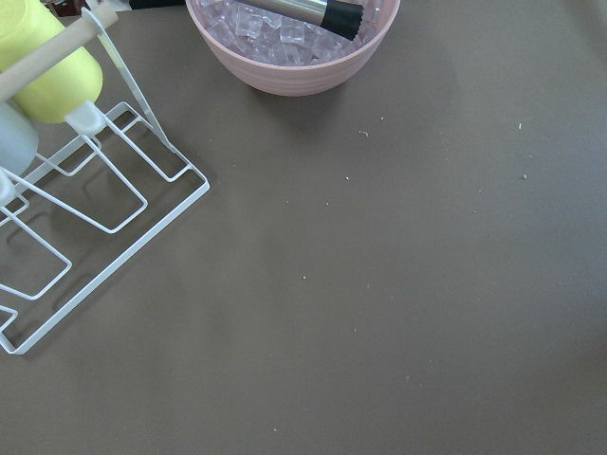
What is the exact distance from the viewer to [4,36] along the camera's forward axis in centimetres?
29.5

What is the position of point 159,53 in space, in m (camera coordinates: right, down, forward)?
(-0.159, -0.195, 0.487)

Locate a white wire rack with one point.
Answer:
(96, 218)

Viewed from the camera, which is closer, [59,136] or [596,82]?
[59,136]

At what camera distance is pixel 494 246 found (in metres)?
0.424

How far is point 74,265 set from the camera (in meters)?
0.410

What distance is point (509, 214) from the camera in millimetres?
435

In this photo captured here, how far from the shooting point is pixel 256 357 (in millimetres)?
388

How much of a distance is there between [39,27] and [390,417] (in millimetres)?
403

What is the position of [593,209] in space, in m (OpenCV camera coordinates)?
(0.288, -0.020, 0.438)

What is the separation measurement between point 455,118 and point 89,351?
1.391ft

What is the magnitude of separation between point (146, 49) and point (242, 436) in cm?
41.0

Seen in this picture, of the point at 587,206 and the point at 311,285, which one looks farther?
the point at 587,206

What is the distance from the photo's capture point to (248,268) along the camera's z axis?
0.413m

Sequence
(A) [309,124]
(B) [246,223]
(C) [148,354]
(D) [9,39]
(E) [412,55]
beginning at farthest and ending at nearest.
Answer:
(E) [412,55], (A) [309,124], (B) [246,223], (C) [148,354], (D) [9,39]

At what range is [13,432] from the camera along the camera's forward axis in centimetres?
36.5

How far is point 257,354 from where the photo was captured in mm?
389

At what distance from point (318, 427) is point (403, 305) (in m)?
0.129
